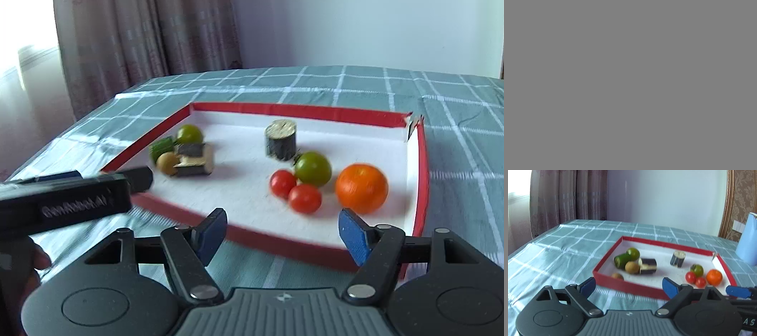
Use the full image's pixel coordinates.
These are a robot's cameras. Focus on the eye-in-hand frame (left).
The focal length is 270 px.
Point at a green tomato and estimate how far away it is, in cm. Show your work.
Position in the image: (313, 168)
Opposite edges: (293, 163), (332, 172)
Apparent size = √((332 − 293)² + (172 − 163)²) = 40 px
Actual size ≈ 3.6 cm
Depth = focal length × actual size ÷ apparent size = 270 × 3.6 ÷ 40 = 24.3 cm
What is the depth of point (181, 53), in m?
1.012
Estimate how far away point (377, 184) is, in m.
0.203
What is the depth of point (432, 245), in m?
0.074
